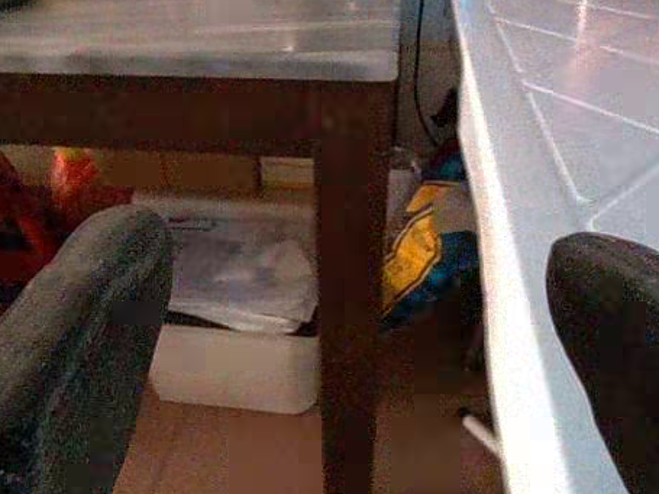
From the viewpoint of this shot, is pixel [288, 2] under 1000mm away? Yes.
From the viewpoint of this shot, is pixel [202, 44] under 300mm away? No.
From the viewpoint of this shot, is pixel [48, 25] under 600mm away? Yes.
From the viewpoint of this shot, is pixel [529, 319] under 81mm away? No.
